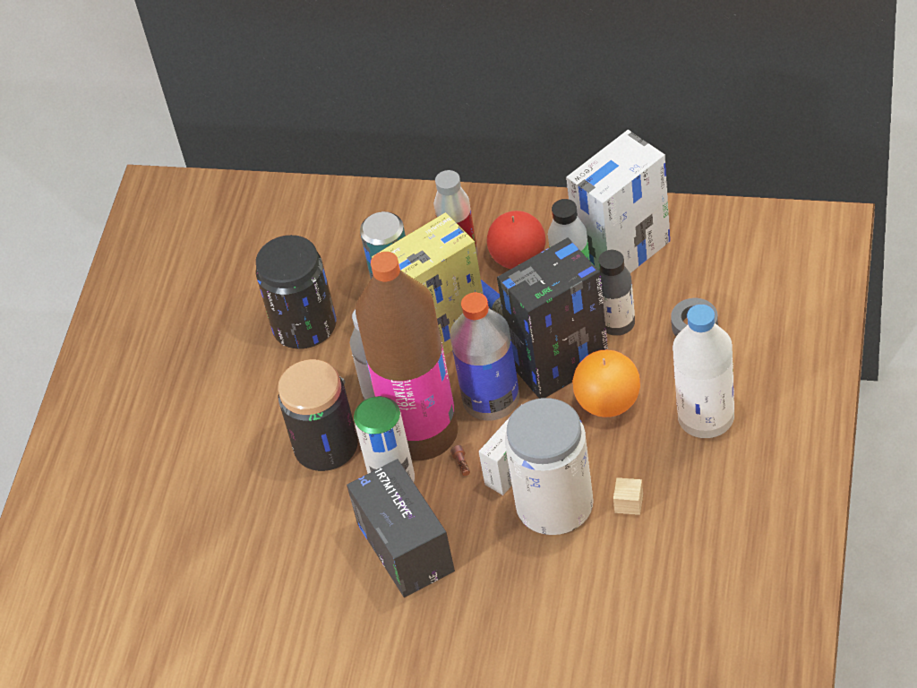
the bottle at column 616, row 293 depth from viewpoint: 2.65 m.
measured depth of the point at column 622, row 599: 2.48 m.
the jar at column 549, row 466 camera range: 2.44 m.
